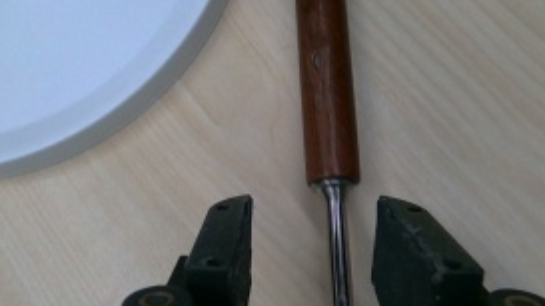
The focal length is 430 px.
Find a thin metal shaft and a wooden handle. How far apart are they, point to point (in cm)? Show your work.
Thin metal shaft: at (332, 185), depth ≈ 13.7 cm
Wooden handle: at (332, 153), depth ≈ 13.6 cm
Gap in the image plane ≈ 1.0 cm
Depth gap = 13.7 - 13.6 = 0.1 cm
Distance = √(gap in the image plane² + depth gap²) = √(1.0² + 0.1²) = 1.0 cm
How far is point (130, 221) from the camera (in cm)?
15.4
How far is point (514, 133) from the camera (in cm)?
14.8
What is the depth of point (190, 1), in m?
0.157
